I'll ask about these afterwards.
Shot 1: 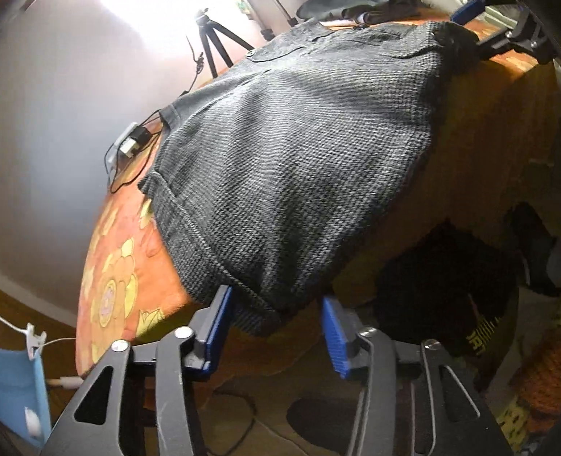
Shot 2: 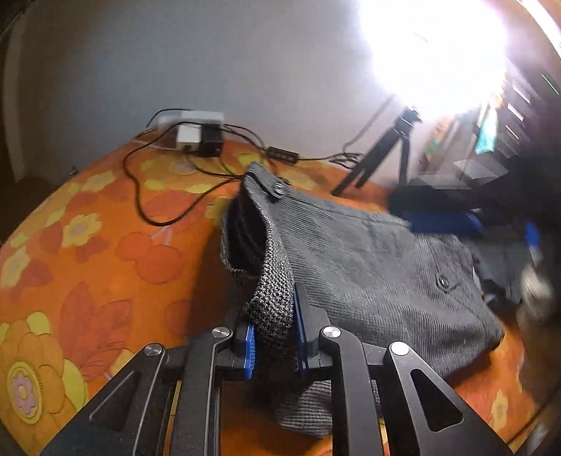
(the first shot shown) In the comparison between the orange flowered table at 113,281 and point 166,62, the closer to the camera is the orange flowered table at 113,281.
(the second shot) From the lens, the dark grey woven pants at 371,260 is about 25.7 centimeters away.
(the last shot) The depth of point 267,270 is 11.6 centimeters.
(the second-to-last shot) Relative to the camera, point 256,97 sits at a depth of 19.9 centimeters.
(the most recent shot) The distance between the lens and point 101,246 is 19.6 centimeters.
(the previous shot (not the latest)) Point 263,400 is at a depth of 39.5 centimeters.
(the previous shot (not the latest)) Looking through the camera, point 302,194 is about 11.6 centimeters away.
